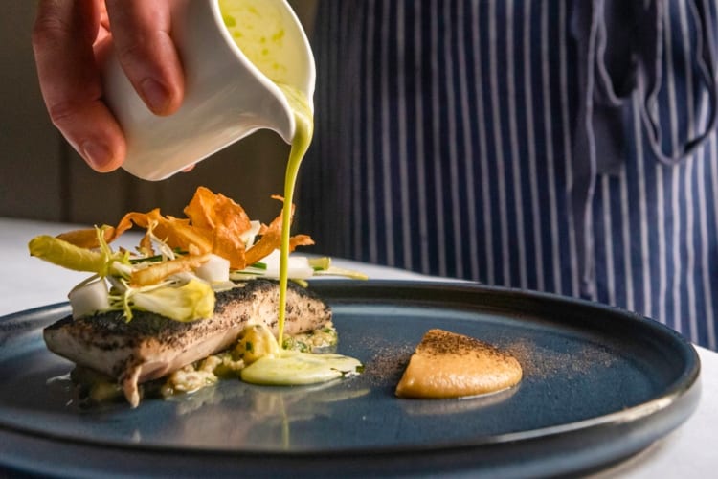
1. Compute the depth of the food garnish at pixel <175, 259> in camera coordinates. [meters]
0.537 meters
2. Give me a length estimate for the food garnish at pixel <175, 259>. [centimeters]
12.6 centimeters
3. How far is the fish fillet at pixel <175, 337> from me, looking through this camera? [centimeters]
50.1 centimeters
